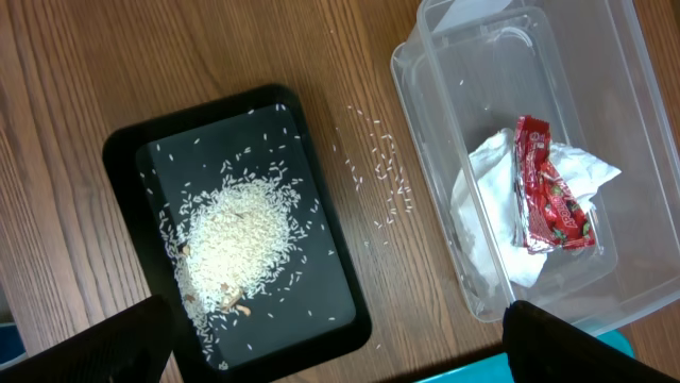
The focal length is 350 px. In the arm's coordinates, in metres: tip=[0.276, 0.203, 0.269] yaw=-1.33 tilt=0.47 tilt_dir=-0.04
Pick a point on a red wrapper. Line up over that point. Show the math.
Red wrapper: pixel (554, 225)
Spot straight below the gripper: (305, 223)
Gap right in the image ≈ 0.237 m
Gap up in the image ≈ 0.002 m
Image right, in the arm's axes = (cos(yaw), sin(yaw)) = (cos(-1.33), sin(-1.33)) = (0.238, -0.971)
Image up, in the arm's axes = (-sin(yaw), cos(yaw)) = (0.971, 0.238)
Move = gap right × image right + gap up × image up = 0.237 × (0.238, -0.971) + 0.002 × (0.971, 0.238) = (0.058, -0.230) m
Goal = tip + move = (0.276, 0.203) + (0.058, -0.230) = (0.334, -0.027) m
Length of the move = √(0.058² + (-0.230)²) = 0.237 m
Lined up to begin with (within 0.02 m)? 0.237 ≥ 0.02, so no
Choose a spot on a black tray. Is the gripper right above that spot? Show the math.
Black tray: pixel (277, 346)
Spot straight below the gripper: (305, 223)
Gap right in the image ≈ -0.028 m
Gap up in the image ≈ -0.132 m
Image right, in the arm's axes = (cos(yaw), sin(yaw)) = (cos(-1.33), sin(-1.33)) = (0.238, -0.971)
Image up, in the arm's axes = (-sin(yaw), cos(yaw)) = (0.971, 0.238)
Move = gap right × image right + gap up × image up = -0.028 × (0.238, -0.971) + (-0.132) × (0.971, 0.238) = (-0.135, -0.004) m
Goal = tip + move = (0.276, 0.203) + (-0.135, -0.004) = (0.141, 0.199) m
Length of the move = √((-0.135)² + (-0.004)²) = 0.135 m
Lined up (within 0.02 m)? 0.135 ≥ 0.02, so no
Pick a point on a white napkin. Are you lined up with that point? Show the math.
White napkin: pixel (584, 170)
Spot straight below the gripper: (305, 223)
Gap right in the image ≈ 0.277 m
Gap up in the image ≈ 0.056 m
Image right, in the arm's axes = (cos(yaw), sin(yaw)) = (cos(-1.33), sin(-1.33)) = (0.238, -0.971)
Image up, in the arm's axes = (-sin(yaw), cos(yaw)) = (0.971, 0.238)
Move = gap right × image right + gap up × image up = 0.277 × (0.238, -0.971) + 0.056 × (0.971, 0.238) = (0.120, -0.256) m
Goal = tip + move = (0.276, 0.203) + (0.120, -0.256) = (0.396, -0.053) m
Length of the move = √(0.120² + (-0.256)²) = 0.283 m
Lined up (within 0.02 m)? 0.283 ≥ 0.02, so no
